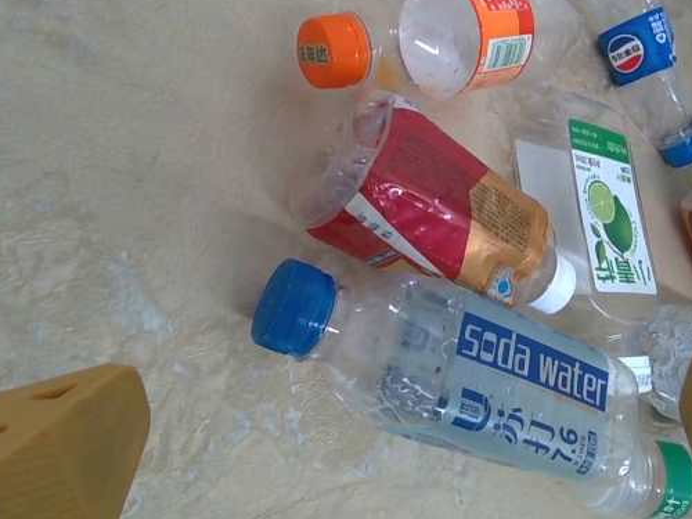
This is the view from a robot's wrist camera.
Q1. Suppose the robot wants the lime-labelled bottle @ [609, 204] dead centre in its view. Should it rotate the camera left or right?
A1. right

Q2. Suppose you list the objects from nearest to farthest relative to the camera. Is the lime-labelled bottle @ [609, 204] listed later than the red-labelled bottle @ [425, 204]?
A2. yes

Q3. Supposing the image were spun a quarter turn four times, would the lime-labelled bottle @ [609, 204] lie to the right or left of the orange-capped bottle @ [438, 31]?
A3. right

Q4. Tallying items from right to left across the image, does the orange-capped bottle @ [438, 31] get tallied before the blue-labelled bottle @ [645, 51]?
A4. no

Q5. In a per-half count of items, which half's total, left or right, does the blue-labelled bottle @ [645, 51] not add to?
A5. left

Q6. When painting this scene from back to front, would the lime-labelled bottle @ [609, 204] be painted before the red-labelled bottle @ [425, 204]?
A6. yes

